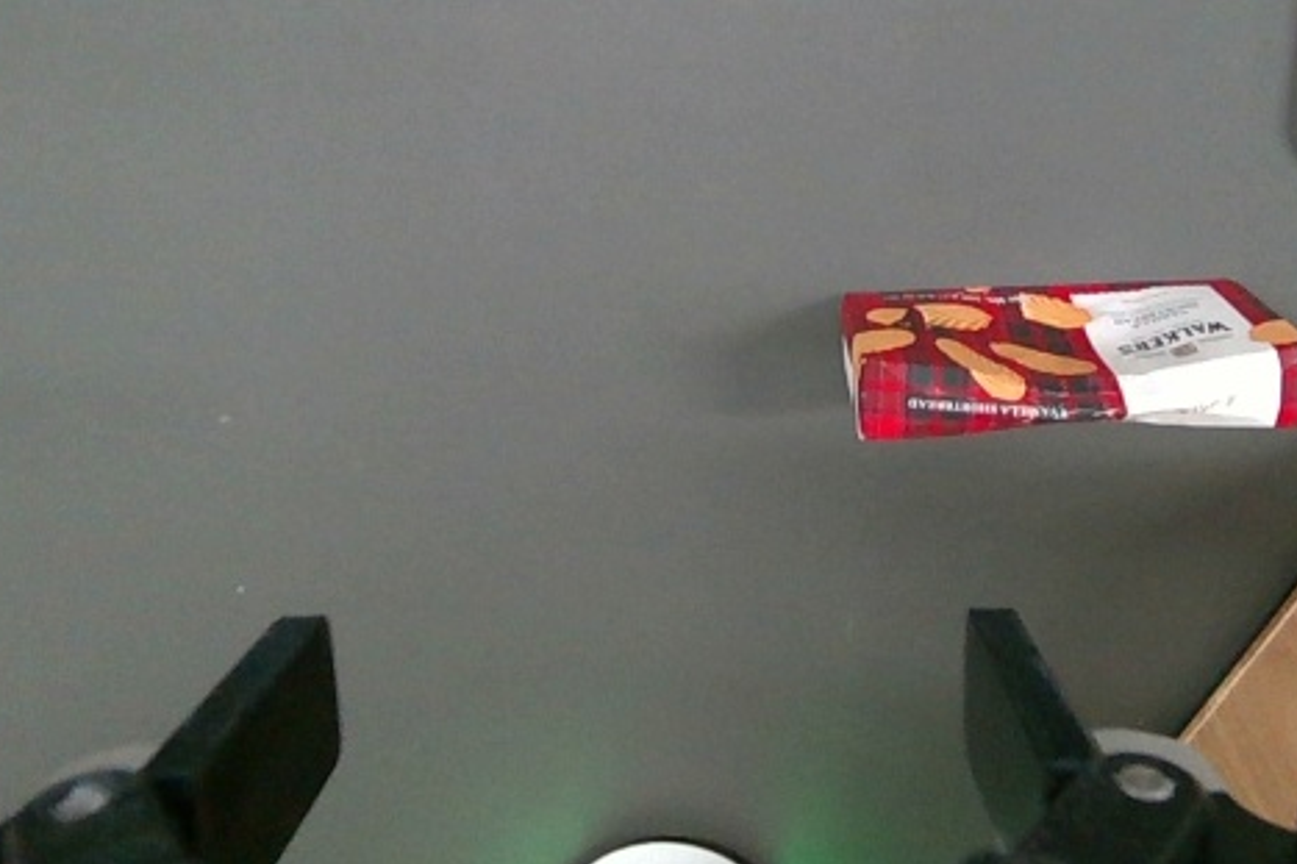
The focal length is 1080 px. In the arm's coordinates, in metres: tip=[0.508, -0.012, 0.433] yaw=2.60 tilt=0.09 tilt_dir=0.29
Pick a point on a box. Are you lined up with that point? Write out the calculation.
Box: at (1078, 359)
Going straight down, the gripper lands at: (740, 193)
Offset right in the image: about 0.165 m
Offset up in the image: about -0.069 m
Image right, in the arm's axes = (cos(yaw), sin(yaw)) = (cos(2.60), sin(2.60)) = (-0.857, 0.516)
Image up, in the arm's axes = (-sin(yaw), cos(yaw)) = (-0.516, -0.857)
Move = offset right * image right + offset up * image up = 0.165 * (-0.857, 0.516) + (-0.069) * (-0.516, -0.857) = (-0.106, 0.144) m
Goal = tip + move = (0.508, -0.012) + (-0.106, 0.144) = (0.402, 0.132) m
Length of the move = sqrt((-0.106)^2 + 0.144^2) = 0.179 m
Lined up (within 0.02 m)? 0.179 >= 0.02, so no
